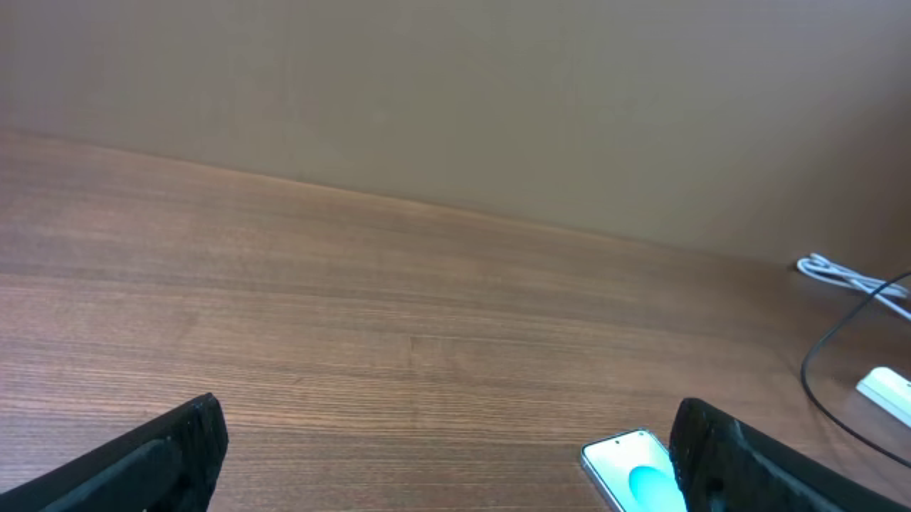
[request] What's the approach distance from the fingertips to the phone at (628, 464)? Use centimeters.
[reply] Approx. 15 centimeters.
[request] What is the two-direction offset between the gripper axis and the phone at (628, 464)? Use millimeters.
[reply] Shift 121 millimeters right and 200 millimeters down.
